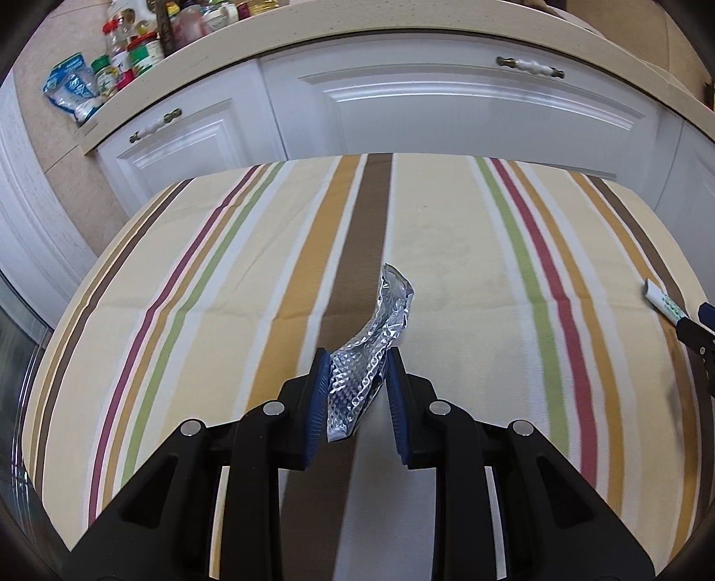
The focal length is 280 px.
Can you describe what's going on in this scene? A dark gripper reaches over a cloth-covered table with a crumpled piece of shiny foil between its fingers. On the right, part of another dark device is next to a small white tube-like item. Behind the table are cabinets under a pale countertop, with jars and packets crowded at the left end.
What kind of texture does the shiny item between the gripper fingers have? It has a crinkled, metallic surface with a pattern of small raised bumps.
Length of the straight line joining the crumpled silver foil wrapper at (380, 330) and the striped tablecloth at (223, 277)? No need to be exact. Reply in plain English. Looks like 14 centimetres.
Tell me by how much the point at (401, 225) is farther from the camera than the point at (348, 291). No need to be exact. Reply in plain English. The gap is 3 centimetres.
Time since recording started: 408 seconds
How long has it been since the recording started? It has been 408 seconds since the recording started.
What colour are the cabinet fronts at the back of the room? White
Which is farther from the spot the photo was taken from, the point at (539, 226) or the point at (480, 298)? Reply in plain English. The point at (539, 226) is farther.
The striped tablecloth at (223, 277) or the crumpled silver foil wrapper at (380, 330): which one is nearer the camera? Reply in plain English. Closer: the crumpled silver foil wrapper
